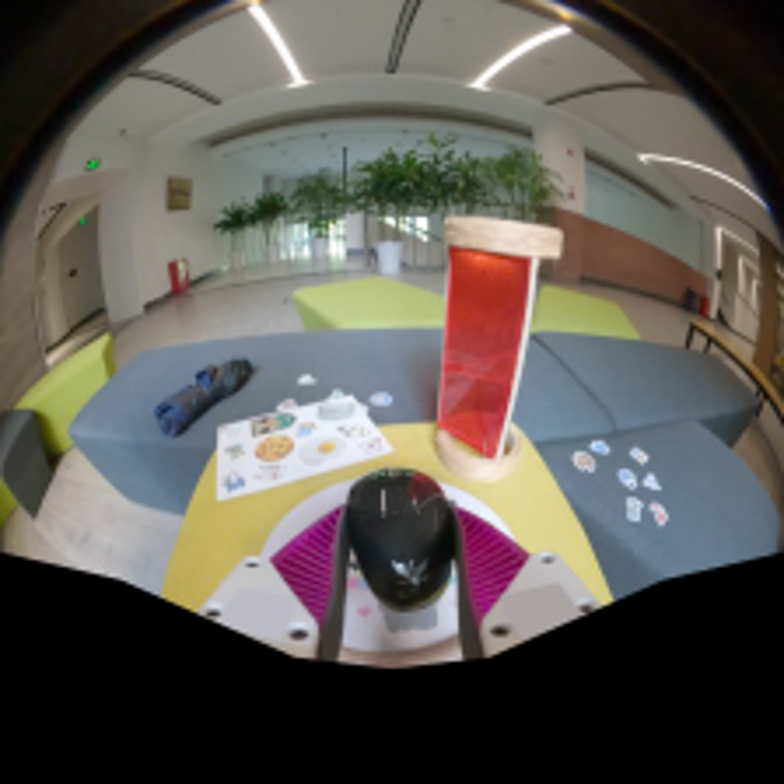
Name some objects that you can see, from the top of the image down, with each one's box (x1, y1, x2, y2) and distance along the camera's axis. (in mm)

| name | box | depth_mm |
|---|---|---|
| green potted plant | [290, 168, 346, 259] | 4981 |
| framed wall picture | [168, 178, 192, 210] | 3437 |
| green potted plant | [248, 192, 290, 262] | 4947 |
| green potted plant | [214, 200, 252, 270] | 4907 |
| red fire extinguisher box | [168, 259, 189, 294] | 3764 |
| lime green ottoman | [290, 276, 444, 332] | 1058 |
| lime green ottoman | [532, 287, 640, 340] | 1078 |
| dark blue folded umbrella | [154, 360, 252, 438] | 508 |
| white sticker sheet | [217, 392, 392, 500] | 365 |
| small sticker | [570, 452, 595, 472] | 376 |
| small sticker | [616, 469, 637, 490] | 338 |
| white round plate | [259, 480, 514, 651] | 179 |
| small sticker | [626, 497, 644, 522] | 294 |

